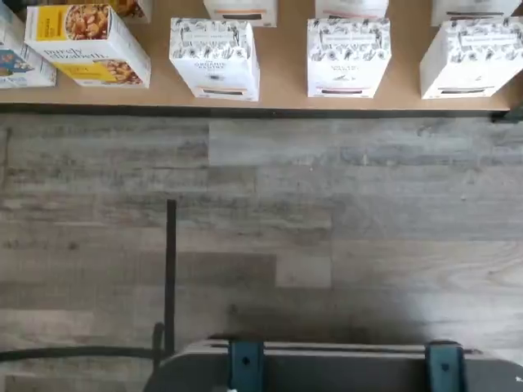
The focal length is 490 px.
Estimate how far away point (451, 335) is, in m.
0.905
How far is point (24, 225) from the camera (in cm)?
99.6
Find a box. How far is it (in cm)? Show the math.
Location: (87, 42)
Opposite edges: (30, 46), (139, 46)
Size in pixels = 139 − 30 = 109 px
Real size ≈ 17.0 cm
Distance = focal length × real size / size in pixels = 490 × 17.0 / 109 = 76.4 cm
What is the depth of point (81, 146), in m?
1.005
